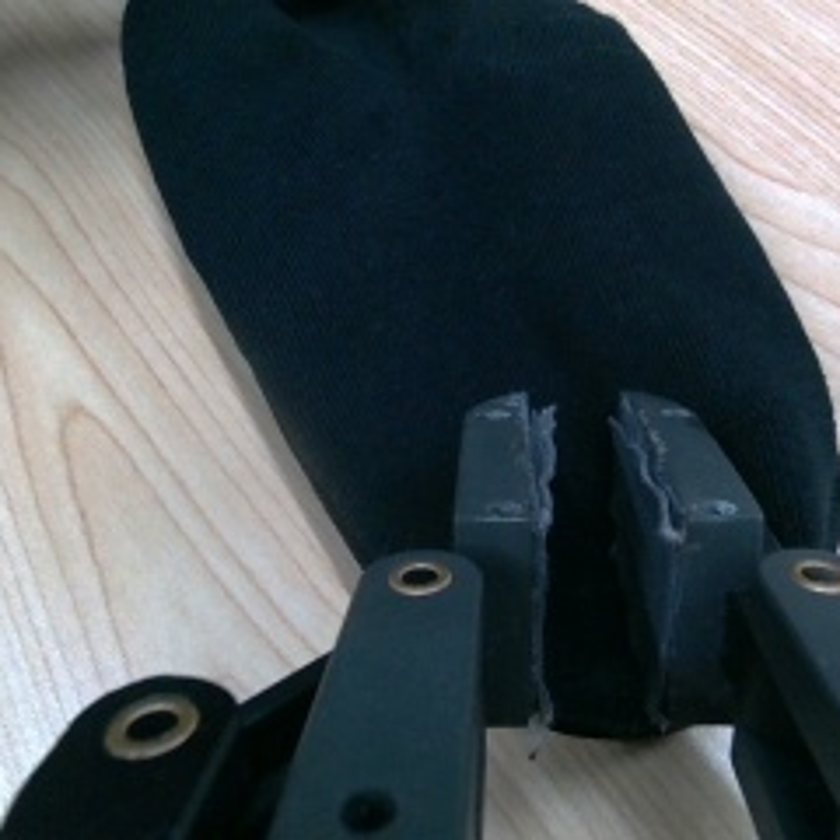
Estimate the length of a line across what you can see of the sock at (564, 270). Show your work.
True size ≈ 7.9 cm
Edges: (282, 430), (718, 184)
Apparent size = √((718 − 282)² + (430 − 184)²) = 501 px
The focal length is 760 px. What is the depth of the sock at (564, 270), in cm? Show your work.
Distance = focal length × true size / apparent size = 760 × 7.9 / 501 = 12.0 cm
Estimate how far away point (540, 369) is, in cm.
10.6
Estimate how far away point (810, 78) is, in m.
0.154
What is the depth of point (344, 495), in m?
0.102
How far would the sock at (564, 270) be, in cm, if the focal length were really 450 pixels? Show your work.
Distance = focal length × true size / apparent size = 450 × 7.9 / 501 = 7.1 cm
